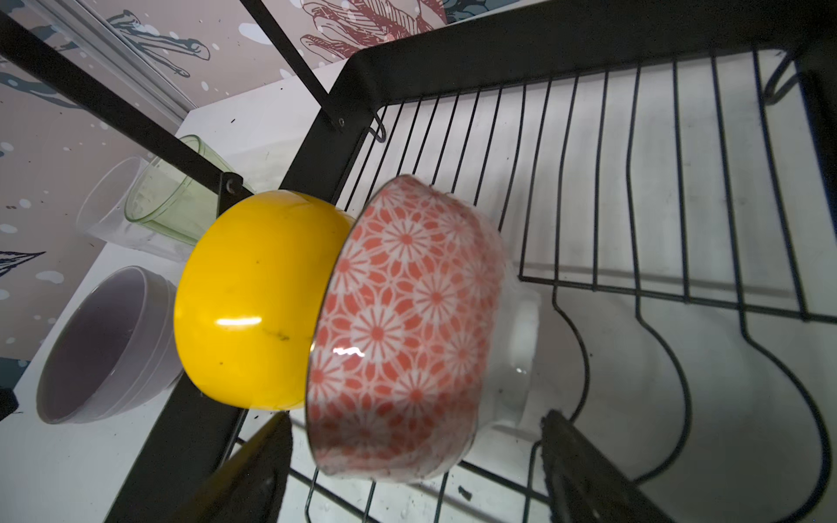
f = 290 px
Is the end effector offset to the right relative to the yellow bowl at pixel (253, 299)? Write 1 for yes and 0 for no.
Answer:
1
Would a person carrying the yellow bowl at pixel (253, 299) over to the pink-patterned bowl at pixel (408, 317) have to move it toward the right or the left side of the photo?
Answer:
right
i'm wondering: would 2.3 inches forward take the fingertips past the yellow bowl at pixel (253, 299)? Write 1 for yes and 0 for no.
Answer:
1
Which is it for the yellow bowl at pixel (253, 299) to reach the pink-patterned bowl at pixel (408, 317): farther from the camera, or closer to it?
Answer:
closer
